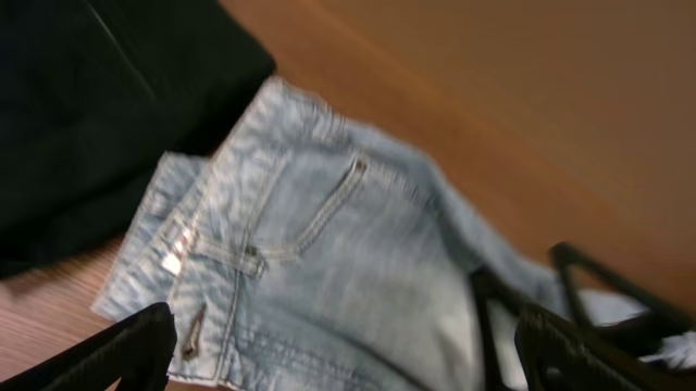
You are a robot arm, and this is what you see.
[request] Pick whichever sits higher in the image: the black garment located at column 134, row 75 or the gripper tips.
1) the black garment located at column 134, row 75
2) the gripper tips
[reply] 1
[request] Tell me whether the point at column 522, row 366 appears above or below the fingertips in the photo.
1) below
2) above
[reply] 1
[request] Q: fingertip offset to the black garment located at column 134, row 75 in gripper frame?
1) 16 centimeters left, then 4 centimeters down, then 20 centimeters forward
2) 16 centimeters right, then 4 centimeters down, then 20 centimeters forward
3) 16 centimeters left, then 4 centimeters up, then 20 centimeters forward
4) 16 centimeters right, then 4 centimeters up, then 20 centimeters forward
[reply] 3
